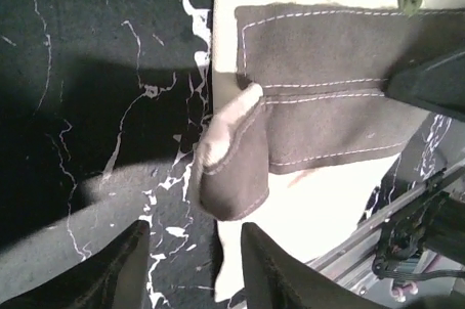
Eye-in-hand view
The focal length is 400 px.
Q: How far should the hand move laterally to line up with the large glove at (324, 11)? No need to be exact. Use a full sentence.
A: Measured left/right from the fingertips, the large glove at (324, 11) sits 58 millimeters to the right.
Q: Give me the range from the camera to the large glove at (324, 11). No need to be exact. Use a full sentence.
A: As far as I can tell, the large glove at (324, 11) is 182 millimeters from the camera.
